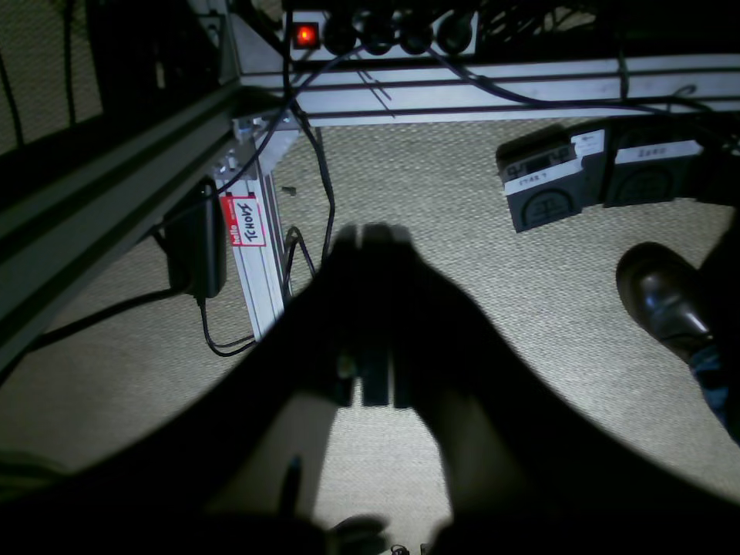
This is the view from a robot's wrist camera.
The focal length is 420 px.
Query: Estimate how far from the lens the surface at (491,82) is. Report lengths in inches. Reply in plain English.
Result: 13.4 in, roughly.
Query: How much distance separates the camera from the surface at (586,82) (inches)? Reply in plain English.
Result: Close to 13.2 in.
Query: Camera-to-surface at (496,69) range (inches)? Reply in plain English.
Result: The depth is 13.2 in.
